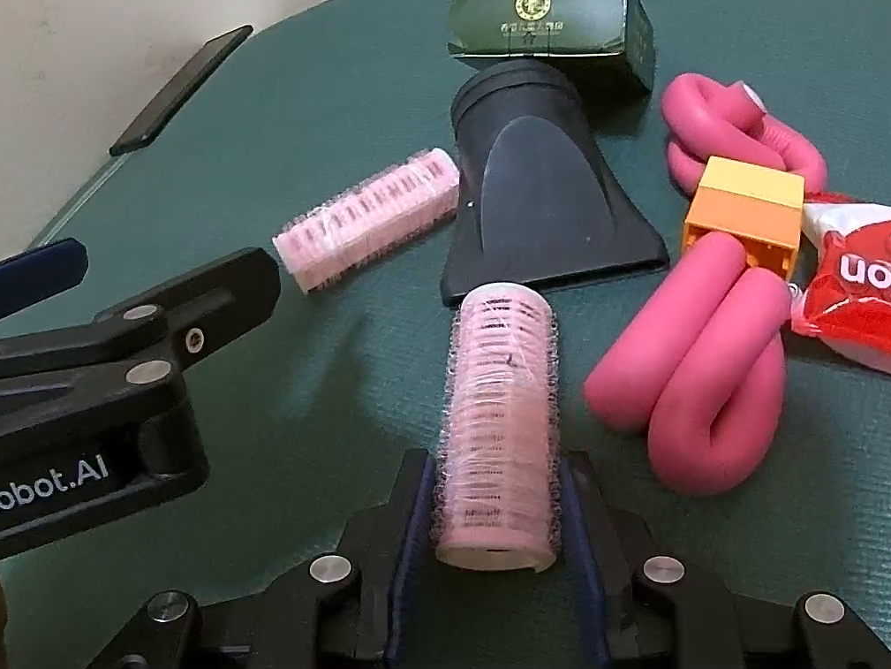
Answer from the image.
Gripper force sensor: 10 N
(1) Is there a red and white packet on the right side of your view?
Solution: Yes, a red and white packet is partly visible at the right edge.
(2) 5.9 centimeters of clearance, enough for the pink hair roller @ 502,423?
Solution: yes
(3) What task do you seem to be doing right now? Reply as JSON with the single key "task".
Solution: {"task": "gripping a pink hair roller"}
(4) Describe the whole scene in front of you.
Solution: A green surface holds two pink hair rollers, a black dryer nozzle, two pink bendy foam rods, an orange and yellow block, a red and white packet and a dark green box. One of the rollers is between the jaws of the gripper at the bottom, and another black gripper reaches in from the left. A flat dark object lies near the pale wall at the upper left.
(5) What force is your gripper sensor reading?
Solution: My gripper force sensor reads 10 N.
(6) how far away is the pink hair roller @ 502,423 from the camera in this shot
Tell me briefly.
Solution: Maybe 11.9 centimeters.
